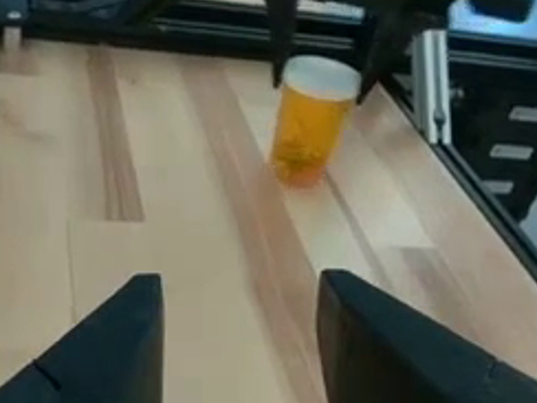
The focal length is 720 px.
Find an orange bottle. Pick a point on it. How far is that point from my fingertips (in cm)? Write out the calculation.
Where the fingertips would meet: pixel (240, 306), depth ≈ 11.0 cm
Orange bottle: pixel (311, 133), depth ≈ 43.7 cm
Forward = object depth - fingertip depth = 43.7 - 11.0 = 32.7 cm
Right of the fingertips ≈ 7.4 cm
Down from the fingertips ≈ -4.9 cm
Straight-line distance = sqrt(forward^2 + right^2 + down^2) = sqrt(32.7^2 + 7.4^2 + (-4.9)^2) = 33.9 cm
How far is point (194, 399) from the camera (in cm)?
30.5
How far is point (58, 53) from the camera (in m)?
0.538
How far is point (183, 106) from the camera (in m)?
0.513
